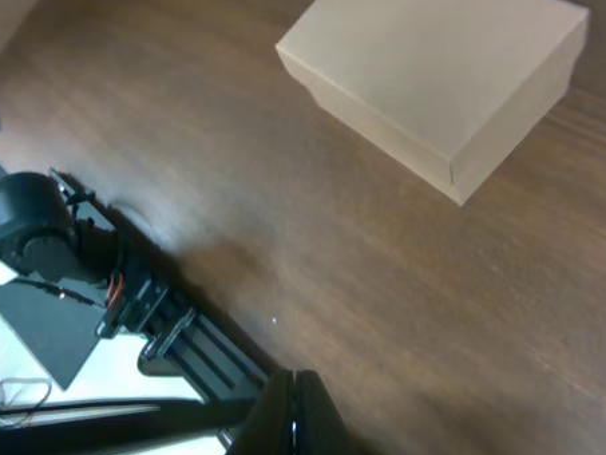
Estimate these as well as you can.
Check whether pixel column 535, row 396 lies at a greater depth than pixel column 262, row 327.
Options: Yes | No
No
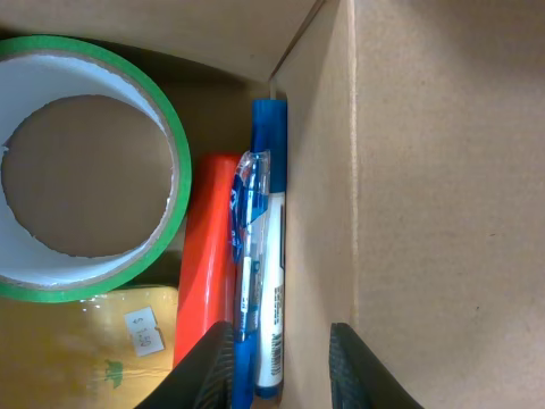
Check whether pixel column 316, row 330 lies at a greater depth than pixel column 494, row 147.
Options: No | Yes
Yes
